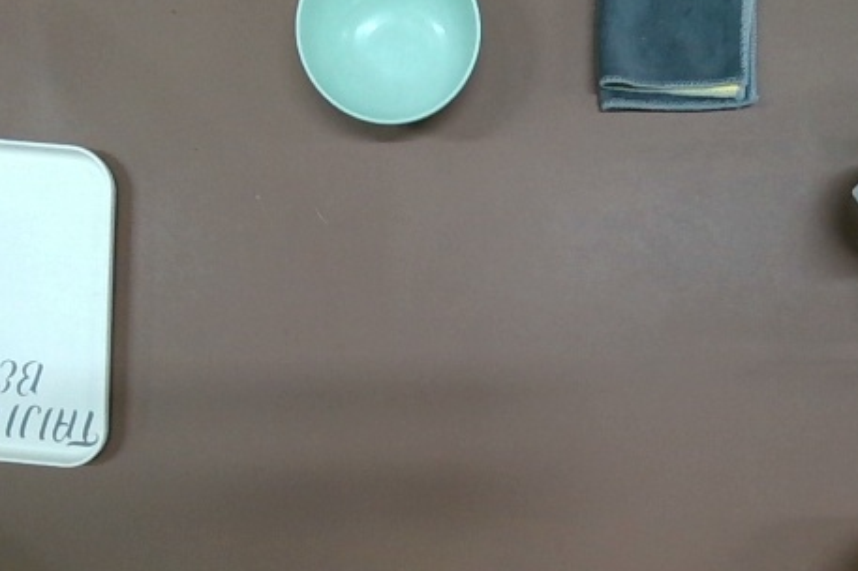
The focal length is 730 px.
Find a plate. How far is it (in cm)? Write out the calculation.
Position in the image: (19, 211)
Opposite edges: (19, 141), (19, 461)
Size in the image = 461 - 141 = 320 px
True size ≈ 26.6 cm
Depth = focal length × true size / size in the image = 730 × 26.6 / 320 = 60.7 cm
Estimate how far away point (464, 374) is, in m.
0.60
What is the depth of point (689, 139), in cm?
57.8
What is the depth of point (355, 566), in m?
0.62
